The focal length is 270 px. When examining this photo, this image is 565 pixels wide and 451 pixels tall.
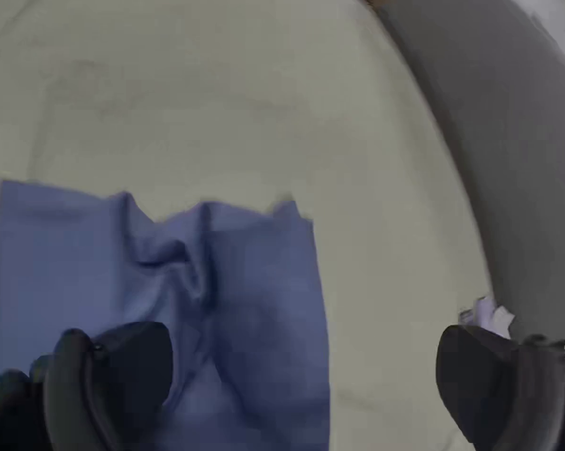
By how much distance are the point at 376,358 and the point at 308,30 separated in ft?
1.78

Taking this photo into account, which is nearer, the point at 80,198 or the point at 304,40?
the point at 80,198

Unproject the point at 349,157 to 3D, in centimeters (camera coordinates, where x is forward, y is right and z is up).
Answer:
(35.4, 9.2, 9.4)

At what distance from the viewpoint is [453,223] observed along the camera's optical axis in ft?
1.76

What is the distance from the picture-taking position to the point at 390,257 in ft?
1.12

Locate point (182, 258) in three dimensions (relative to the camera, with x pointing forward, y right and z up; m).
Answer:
(0.187, -0.072, -0.024)

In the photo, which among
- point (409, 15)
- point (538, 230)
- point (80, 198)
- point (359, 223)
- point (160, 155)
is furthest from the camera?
point (409, 15)

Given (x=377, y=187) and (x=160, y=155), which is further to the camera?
(x=377, y=187)

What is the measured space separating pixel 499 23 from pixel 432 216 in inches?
29.50

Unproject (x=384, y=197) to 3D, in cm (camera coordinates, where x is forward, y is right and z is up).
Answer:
(37.8, 15.1, 4.1)

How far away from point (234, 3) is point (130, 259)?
0.39 m

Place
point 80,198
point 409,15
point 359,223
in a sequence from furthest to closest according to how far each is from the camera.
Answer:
point 409,15 > point 359,223 > point 80,198

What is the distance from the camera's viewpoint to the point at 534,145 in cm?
47.7

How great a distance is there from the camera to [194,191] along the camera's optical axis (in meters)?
0.21

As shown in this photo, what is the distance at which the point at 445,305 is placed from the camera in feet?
1.32

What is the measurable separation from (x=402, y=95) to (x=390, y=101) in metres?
0.12

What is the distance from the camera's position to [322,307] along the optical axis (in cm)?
24.2

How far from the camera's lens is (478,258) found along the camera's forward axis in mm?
580

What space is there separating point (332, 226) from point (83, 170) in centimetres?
24.0

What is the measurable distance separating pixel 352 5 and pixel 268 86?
2.627 ft

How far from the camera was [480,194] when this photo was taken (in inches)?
24.20

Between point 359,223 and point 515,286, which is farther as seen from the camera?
point 515,286

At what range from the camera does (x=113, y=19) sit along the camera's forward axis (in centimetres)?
18.8
